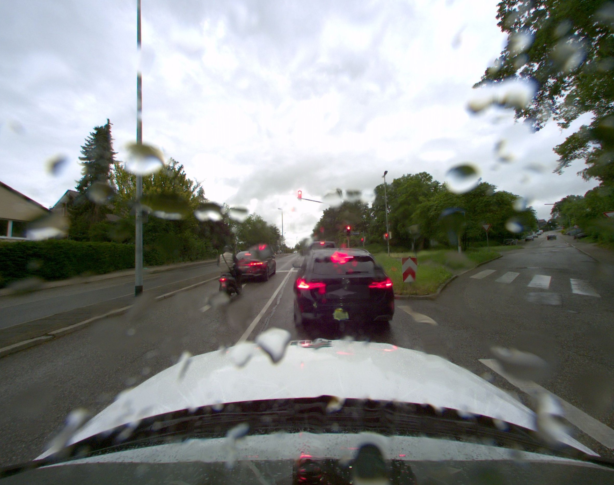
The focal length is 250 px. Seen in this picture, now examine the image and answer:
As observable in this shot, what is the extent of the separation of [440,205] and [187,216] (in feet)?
83.4

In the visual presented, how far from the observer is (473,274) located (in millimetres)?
11283

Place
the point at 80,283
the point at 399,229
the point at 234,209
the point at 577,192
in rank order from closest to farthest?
the point at 80,283 < the point at 577,192 < the point at 399,229 < the point at 234,209

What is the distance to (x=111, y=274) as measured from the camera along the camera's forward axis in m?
18.0

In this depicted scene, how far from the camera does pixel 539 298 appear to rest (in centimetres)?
651

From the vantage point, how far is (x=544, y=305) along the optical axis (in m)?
5.91

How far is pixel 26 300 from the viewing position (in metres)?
9.06

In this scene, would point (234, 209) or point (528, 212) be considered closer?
point (528, 212)

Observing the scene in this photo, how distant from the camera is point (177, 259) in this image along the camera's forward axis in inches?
1122

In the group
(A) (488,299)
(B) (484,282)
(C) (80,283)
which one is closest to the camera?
(A) (488,299)

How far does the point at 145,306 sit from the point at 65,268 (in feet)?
40.9

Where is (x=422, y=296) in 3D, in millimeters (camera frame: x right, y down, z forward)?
(3283, 1513, 7106)

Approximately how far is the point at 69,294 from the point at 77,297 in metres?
1.76

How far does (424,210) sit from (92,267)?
78.4 feet

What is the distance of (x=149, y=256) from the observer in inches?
914

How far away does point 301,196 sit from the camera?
1946cm

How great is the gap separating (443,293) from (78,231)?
31.2 m

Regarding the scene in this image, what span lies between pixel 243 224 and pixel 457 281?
64468 millimetres

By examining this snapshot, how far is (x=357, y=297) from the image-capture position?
419cm

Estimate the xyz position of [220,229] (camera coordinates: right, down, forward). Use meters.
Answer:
(-14.64, -2.20, 42.65)

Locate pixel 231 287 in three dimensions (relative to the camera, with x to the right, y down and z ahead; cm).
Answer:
(-224, 132, 742)

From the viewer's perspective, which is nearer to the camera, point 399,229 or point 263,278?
point 263,278

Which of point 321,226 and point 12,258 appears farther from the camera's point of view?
point 321,226
